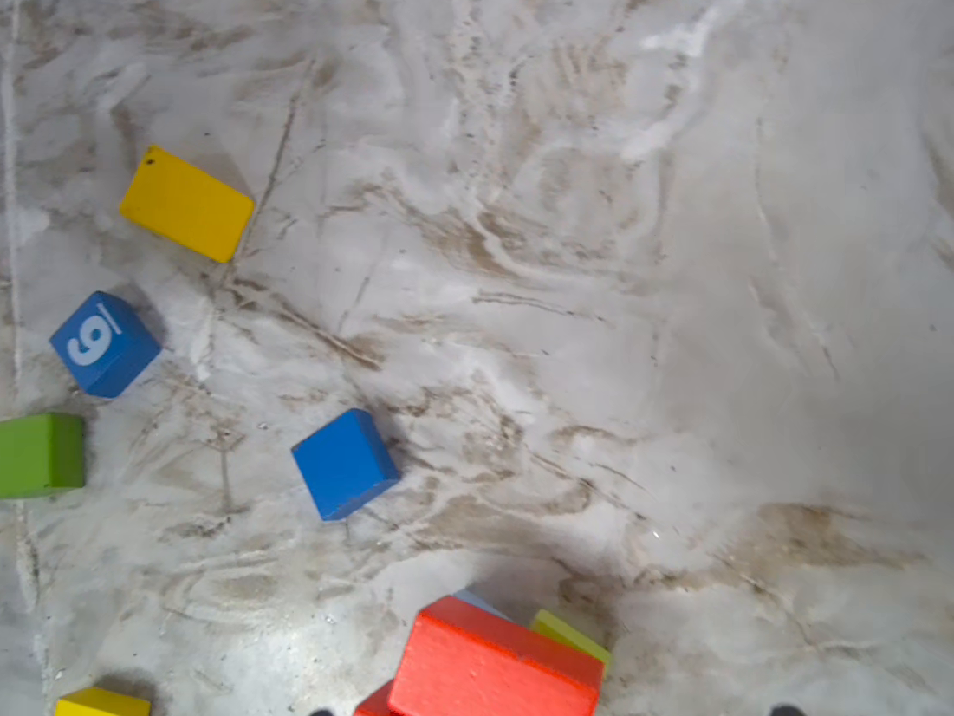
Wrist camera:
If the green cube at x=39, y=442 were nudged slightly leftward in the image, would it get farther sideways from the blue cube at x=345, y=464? yes
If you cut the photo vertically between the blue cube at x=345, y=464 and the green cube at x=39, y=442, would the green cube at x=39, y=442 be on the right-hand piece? no
